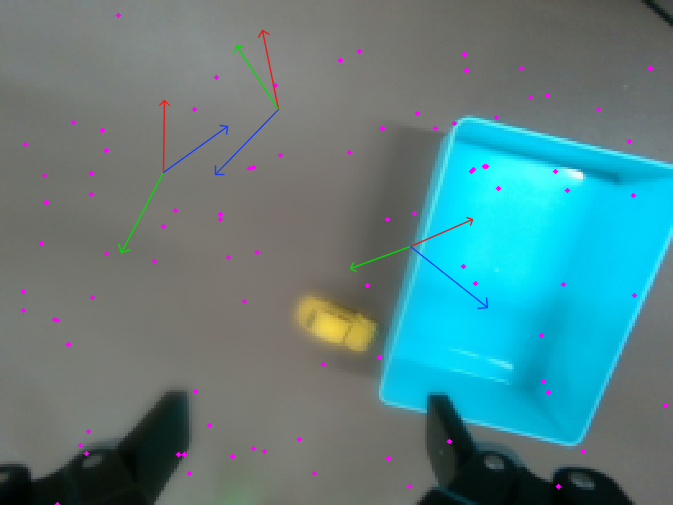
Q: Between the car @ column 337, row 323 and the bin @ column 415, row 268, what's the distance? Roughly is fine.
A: 15 cm
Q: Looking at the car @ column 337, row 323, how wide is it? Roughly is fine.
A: 5 cm
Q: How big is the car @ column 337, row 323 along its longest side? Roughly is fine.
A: 11 cm
